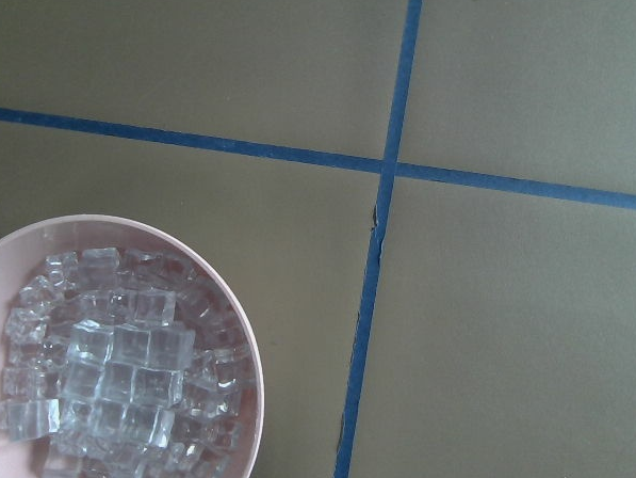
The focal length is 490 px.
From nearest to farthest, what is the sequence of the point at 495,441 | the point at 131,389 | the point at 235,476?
1. the point at 235,476
2. the point at 131,389
3. the point at 495,441

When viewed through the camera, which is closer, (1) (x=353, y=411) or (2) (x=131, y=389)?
(2) (x=131, y=389)

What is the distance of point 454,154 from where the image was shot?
0.361 m

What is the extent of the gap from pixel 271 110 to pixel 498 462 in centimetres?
30.2

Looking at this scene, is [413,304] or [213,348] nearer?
[213,348]

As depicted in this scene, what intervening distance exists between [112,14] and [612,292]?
1.404ft

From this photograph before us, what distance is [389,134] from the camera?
1.197 ft

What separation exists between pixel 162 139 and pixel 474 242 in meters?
0.246

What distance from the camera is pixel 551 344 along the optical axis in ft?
1.146

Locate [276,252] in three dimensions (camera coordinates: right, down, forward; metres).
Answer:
(-0.031, 0.010, 0.365)

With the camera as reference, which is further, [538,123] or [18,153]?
[18,153]

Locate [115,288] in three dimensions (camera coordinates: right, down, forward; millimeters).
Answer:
(-132, 32, 320)

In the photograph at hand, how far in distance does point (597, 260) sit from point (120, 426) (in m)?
0.338

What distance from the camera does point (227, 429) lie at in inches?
11.96

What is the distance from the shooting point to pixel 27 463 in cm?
31.8

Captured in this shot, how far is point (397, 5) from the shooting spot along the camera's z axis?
0.370 m

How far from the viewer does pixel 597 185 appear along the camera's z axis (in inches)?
13.91

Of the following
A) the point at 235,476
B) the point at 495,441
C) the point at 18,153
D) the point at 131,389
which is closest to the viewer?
the point at 235,476

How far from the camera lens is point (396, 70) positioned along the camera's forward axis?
36.7 centimetres

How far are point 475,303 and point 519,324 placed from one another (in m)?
0.034

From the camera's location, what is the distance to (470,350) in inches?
13.87

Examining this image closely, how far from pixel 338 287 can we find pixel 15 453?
0.240 m

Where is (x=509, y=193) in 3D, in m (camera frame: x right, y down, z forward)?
(0.138, -0.033, 0.357)
